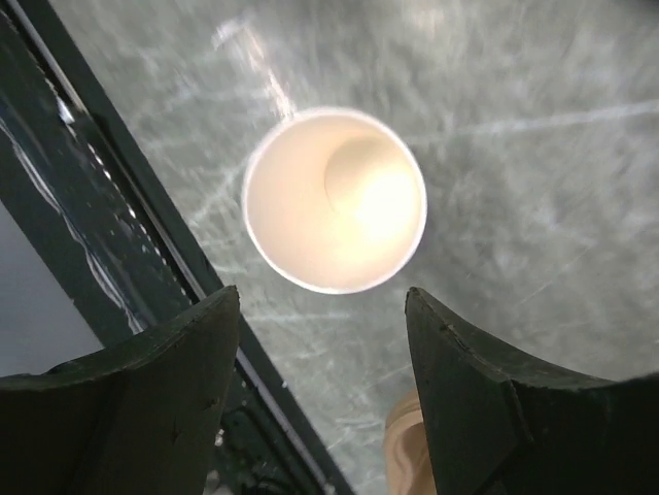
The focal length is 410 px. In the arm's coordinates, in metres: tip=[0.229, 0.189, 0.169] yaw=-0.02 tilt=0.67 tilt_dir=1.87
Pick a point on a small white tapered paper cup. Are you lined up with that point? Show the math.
Small white tapered paper cup: pixel (335, 201)
Spot straight below the gripper: (382, 219)
Error right in the picture ≈ -0.035 m
Error up in the picture ≈ 0.012 m
Picture right, in the arm's axes = (cos(yaw), sin(yaw)) = (cos(-0.02), sin(-0.02)) = (1.000, -0.020)
Picture up, in the arm's axes = (-sin(yaw), cos(yaw)) = (0.020, 1.000)
Move = error right · picture right + error up · picture up = -0.035 · (1.000, -0.020) + 0.012 · (0.020, 1.000) = (-0.035, 0.013) m
New position = tip + move = (0.229, 0.189) + (-0.035, 0.013) = (0.194, 0.202) m
Distance to move = √((-0.035)² + 0.013²) = 0.037 m
Lined up (within 0.02 m)? 0.037 ≥ 0.02, so no
